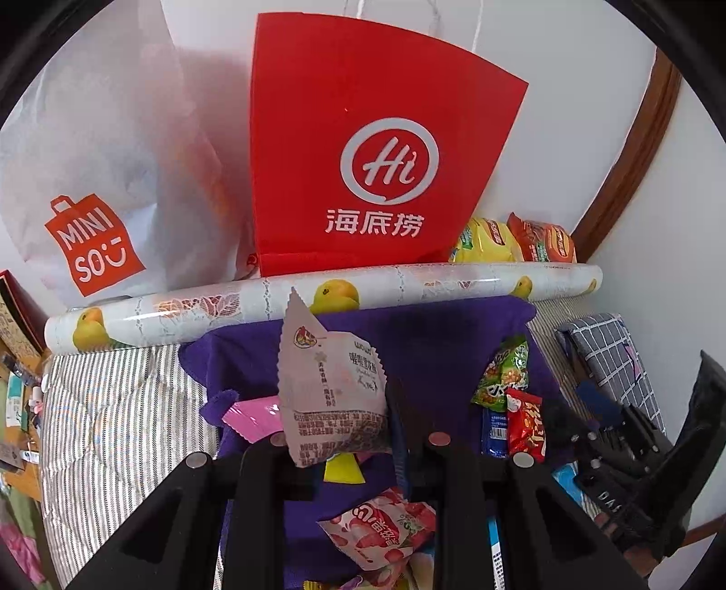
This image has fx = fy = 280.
- Depth estimate for the purple cloth seen at (435, 336), please.
A: 61.1 centimeters
B: 129.2 centimeters
C: 28.9 centimeters
- C
- Range to the surface at (149, 449)?
A: 9.1 centimeters
B: 17.2 centimeters
C: 2.5 centimeters
D: 4.8 centimeters
- B
- Find the distance between the pale pink snack packet seen at (331, 390) and the camera.
A: 1.9 centimeters
B: 0.9 centimeters
C: 8.3 centimeters
D: 3.9 centimeters
- C
- Is the pink-and-white packet seen at (380, 531) less than 8 centimeters away from where the picture was taken?
A: Yes
B: No
- B
- Measure how far the pink-and-white packet seen at (380, 531) and the purple cloth seen at (435, 336) are from each other.
A: 20.0 centimeters
B: 9.9 centimeters
C: 4.9 centimeters
D: 40.4 centimeters
- A
- Estimate depth: the surface at (123, 244).
A: 15.9 centimeters
B: 9.6 centimeters
- A
